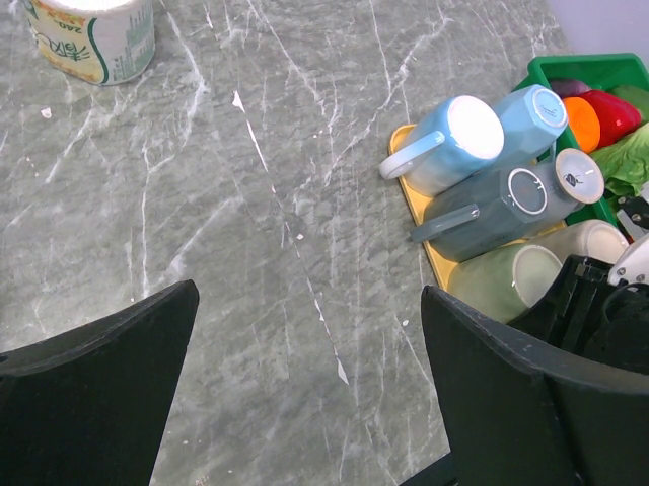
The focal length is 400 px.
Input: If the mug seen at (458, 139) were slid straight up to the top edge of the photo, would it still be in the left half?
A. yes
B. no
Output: B
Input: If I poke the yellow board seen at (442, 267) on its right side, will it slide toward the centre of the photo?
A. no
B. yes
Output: B
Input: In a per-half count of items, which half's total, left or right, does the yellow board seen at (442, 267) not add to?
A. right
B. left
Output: B
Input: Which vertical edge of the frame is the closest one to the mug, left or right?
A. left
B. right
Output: B
